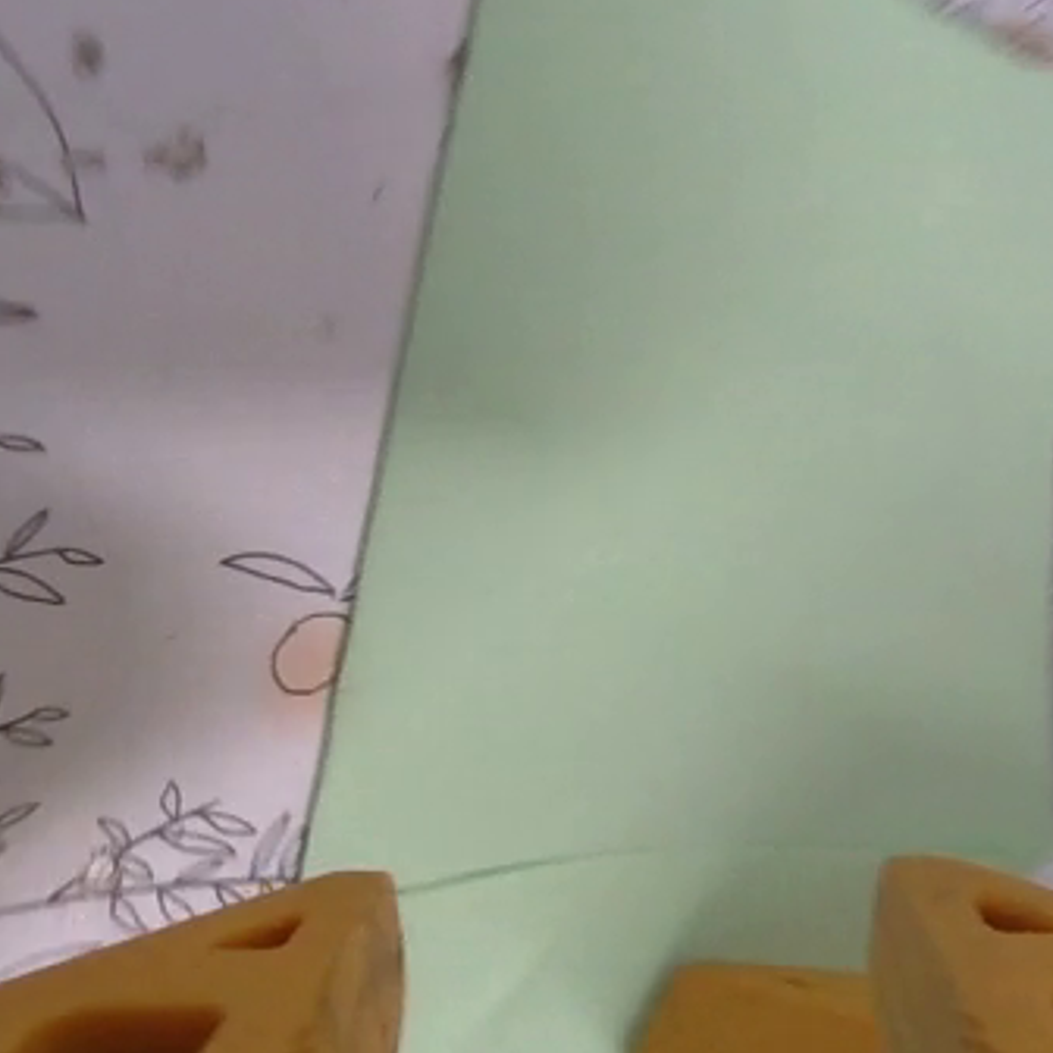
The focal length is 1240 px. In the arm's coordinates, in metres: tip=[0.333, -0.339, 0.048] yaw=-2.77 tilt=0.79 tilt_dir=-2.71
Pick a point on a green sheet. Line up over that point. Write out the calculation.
Green sheet: at (703, 590)
Spot straight below the gripper: (362, 732)
Offset right in the image ≈ 0.048 m
Offset up in the image ≈ -0.004 m
Image right, in the arm's axes = (cos(yaw), sin(yaw)) = (cos(-2.77), sin(-2.77)) = (-0.932, -0.363)
Image up, in the arm's axes = (-sin(yaw), cos(yaw)) = (0.363, -0.932)
Move = offset right * image right + offset up * image up = 0.048 * (-0.932, -0.363) + (-0.004) * (0.363, -0.932) = (-0.046, -0.014) m
Goal = tip + move = (0.333, -0.339) + (-0.046, -0.014) = (0.287, -0.353) m
Distance to move = sqrt((-0.046)^2 + (-0.014)^2) = 0.048 m
Lined up before moving (within 0.02 m)? 0.048 >= 0.02, so no
